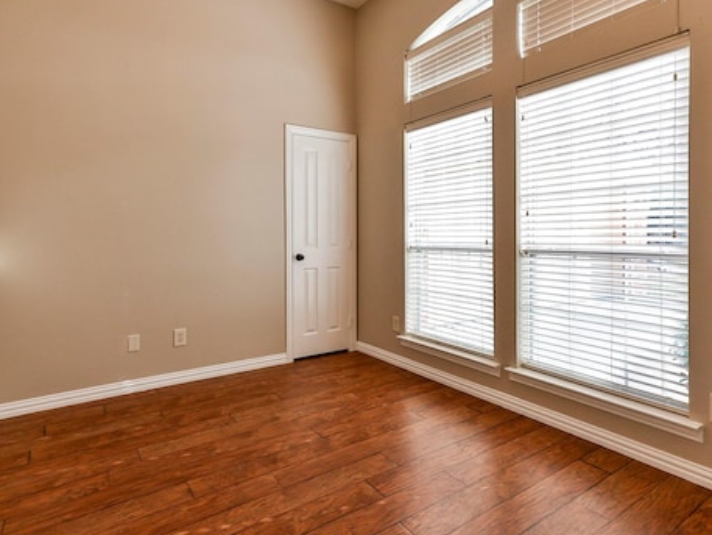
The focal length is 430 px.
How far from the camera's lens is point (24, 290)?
2.81 meters

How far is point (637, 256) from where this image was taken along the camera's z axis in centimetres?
220

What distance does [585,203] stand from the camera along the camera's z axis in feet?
7.87

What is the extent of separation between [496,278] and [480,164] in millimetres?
801

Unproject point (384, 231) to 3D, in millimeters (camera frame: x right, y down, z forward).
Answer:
(254, -337, 3927)

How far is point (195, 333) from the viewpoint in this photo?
11.3ft

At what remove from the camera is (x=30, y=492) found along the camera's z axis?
2.01 m

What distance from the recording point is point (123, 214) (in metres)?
3.10

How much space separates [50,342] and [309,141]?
8.22ft

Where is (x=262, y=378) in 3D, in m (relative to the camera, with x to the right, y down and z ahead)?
(-0.75, 0.87, 3.53)

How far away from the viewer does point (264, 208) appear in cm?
372

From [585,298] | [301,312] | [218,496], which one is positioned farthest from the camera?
[301,312]

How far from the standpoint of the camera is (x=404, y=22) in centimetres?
357

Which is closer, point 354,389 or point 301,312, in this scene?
point 354,389

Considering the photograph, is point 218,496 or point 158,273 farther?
point 158,273

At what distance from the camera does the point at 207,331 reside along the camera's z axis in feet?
11.5

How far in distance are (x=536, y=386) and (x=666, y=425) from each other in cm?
70

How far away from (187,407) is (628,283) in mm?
2754

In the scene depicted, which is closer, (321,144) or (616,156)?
(616,156)

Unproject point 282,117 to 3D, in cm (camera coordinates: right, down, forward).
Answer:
(-65, -133, 375)

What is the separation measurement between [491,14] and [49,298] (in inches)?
138

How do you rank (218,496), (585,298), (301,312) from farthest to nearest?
(301,312)
(585,298)
(218,496)

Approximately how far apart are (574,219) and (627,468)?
1283 millimetres
